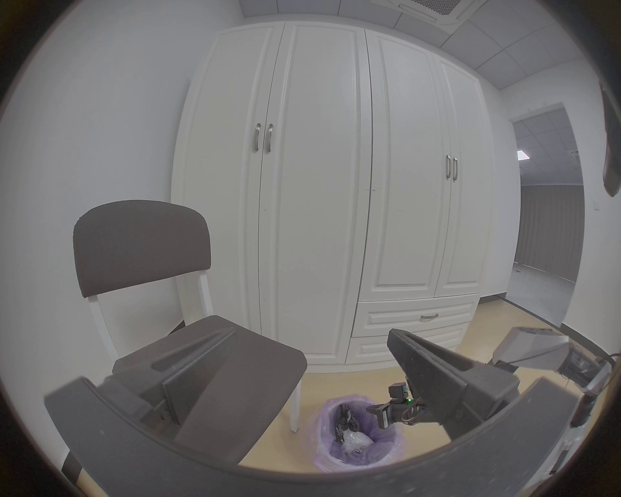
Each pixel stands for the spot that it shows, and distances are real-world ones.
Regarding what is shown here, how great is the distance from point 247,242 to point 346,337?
0.59 metres

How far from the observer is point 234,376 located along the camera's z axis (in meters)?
0.28

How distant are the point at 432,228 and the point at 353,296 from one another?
1.455 ft

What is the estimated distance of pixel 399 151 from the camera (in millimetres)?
548

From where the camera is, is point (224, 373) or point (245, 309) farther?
point (245, 309)

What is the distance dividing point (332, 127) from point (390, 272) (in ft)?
1.99

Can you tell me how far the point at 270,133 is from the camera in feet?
1.70

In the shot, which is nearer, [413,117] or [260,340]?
[260,340]

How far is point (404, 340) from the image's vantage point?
0.237ft

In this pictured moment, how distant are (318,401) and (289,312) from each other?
17.43 inches

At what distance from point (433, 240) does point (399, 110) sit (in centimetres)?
56.7

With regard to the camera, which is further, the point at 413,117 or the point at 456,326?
the point at 456,326

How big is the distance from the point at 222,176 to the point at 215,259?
0.32 m

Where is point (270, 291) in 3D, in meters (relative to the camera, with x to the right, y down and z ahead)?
(-0.153, 0.166, 0.639)

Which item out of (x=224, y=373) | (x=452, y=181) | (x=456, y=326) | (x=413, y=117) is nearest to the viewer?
(x=224, y=373)

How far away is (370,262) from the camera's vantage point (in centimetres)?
62.9

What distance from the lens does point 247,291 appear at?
2.088 ft

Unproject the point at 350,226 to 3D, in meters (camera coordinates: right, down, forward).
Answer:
(0.147, -0.082, 0.600)

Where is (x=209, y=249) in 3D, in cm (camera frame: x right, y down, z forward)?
(-32.3, 0.1, 49.1)

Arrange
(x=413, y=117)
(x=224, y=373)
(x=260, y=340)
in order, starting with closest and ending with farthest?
(x=224, y=373), (x=260, y=340), (x=413, y=117)

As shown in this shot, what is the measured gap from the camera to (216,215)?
1.890 ft

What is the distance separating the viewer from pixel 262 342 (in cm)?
41.1

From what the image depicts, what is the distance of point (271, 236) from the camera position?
0.60m
